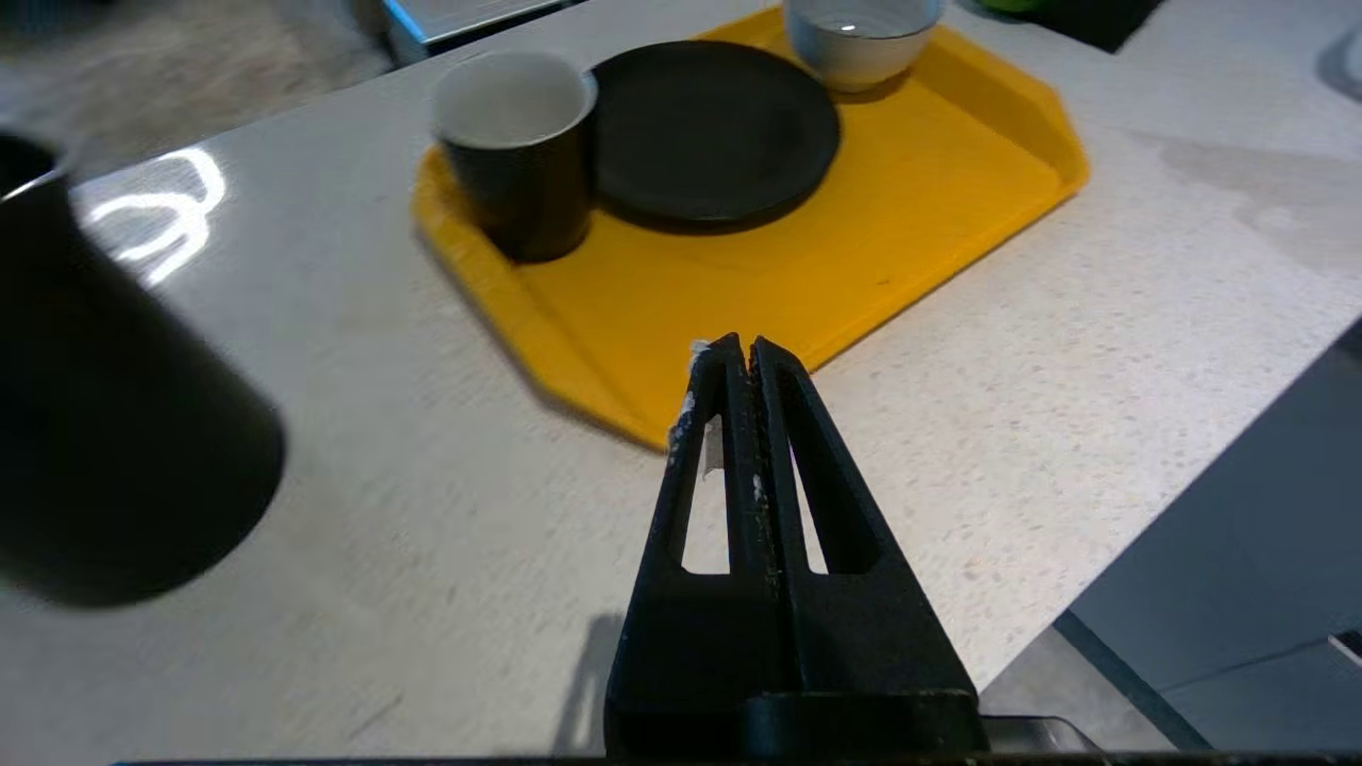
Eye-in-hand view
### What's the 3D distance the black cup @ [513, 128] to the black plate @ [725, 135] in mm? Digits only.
157

